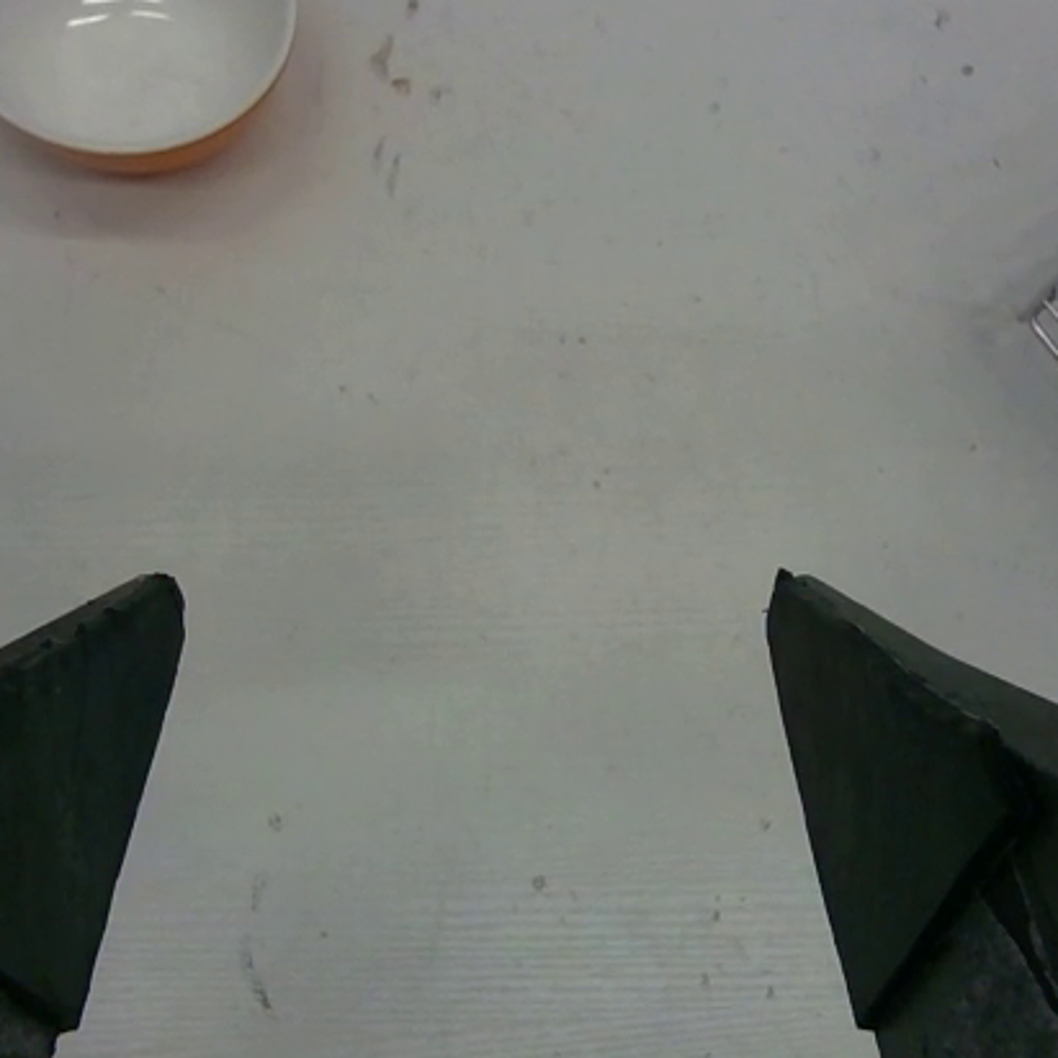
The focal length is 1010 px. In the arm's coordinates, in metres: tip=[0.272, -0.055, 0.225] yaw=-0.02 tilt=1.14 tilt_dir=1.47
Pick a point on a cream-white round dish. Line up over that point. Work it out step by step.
Cream-white round dish: pixel (119, 1)
Spot straight below the gripper: (391, 722)
Gap right in the picture ≈ -0.112 m
Gap up in the picture ≈ 0.262 m
Picture right, in the arm's axes = (cos(yaw), sin(yaw)) = (cos(-0.02), sin(-0.02)) = (1.000, -0.020)
Picture up, in the arm's axes = (-sin(yaw), cos(yaw)) = (0.020, 1.000)
Move = gap right × picture right + gap up × picture up = -0.112 × (1.000, -0.020) + 0.262 × (0.020, 1.000) = (-0.107, 0.264) m
Goal = tip + move = (0.272, -0.055) + (-0.107, 0.264) = (0.165, 0.209) m
Length of the move = √((-0.107)² + 0.264²) = 0.285 m
Lined up already (within 0.02 m)? 0.285 ≥ 0.02, so no
